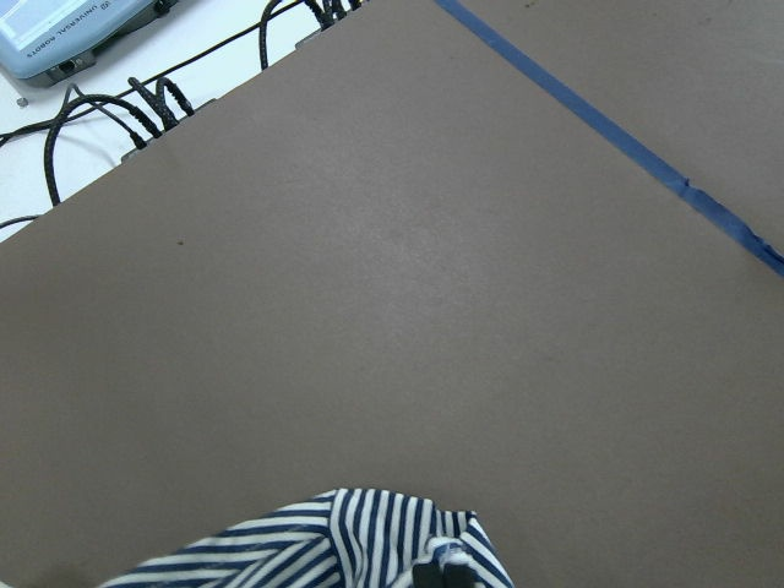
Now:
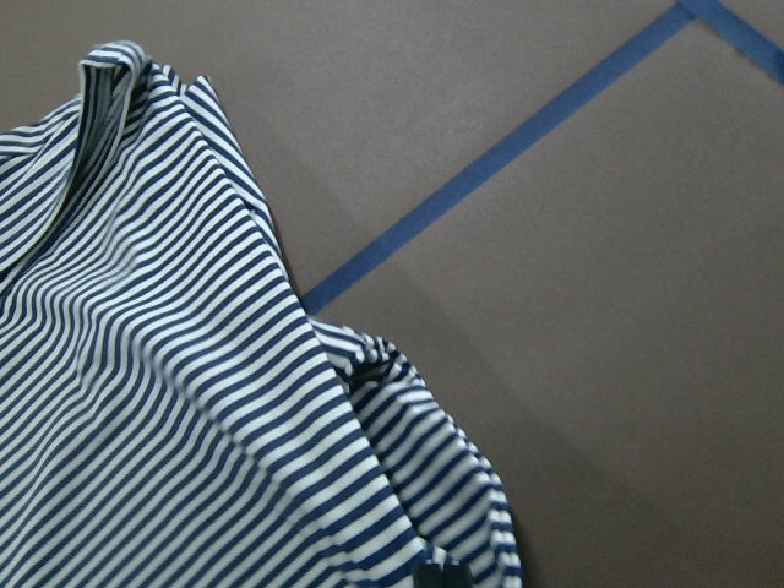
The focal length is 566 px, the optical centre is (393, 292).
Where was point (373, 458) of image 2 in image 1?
out of view
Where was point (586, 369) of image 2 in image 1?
out of view
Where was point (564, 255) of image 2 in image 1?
out of view
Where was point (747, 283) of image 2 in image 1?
out of view
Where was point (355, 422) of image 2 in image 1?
out of view
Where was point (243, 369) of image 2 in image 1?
out of view
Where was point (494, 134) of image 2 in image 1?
out of view
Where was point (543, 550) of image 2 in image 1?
out of view
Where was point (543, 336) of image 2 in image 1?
out of view
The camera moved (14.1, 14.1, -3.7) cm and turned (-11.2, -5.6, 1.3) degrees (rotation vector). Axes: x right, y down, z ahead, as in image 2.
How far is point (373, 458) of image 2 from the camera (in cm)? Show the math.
Match in image 1: out of view, so can't triangulate
Estimated depth: about 18.1 cm
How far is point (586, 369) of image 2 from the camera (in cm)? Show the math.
Match in image 1: out of view, so can't triangulate
Estimated depth: about 19.6 cm
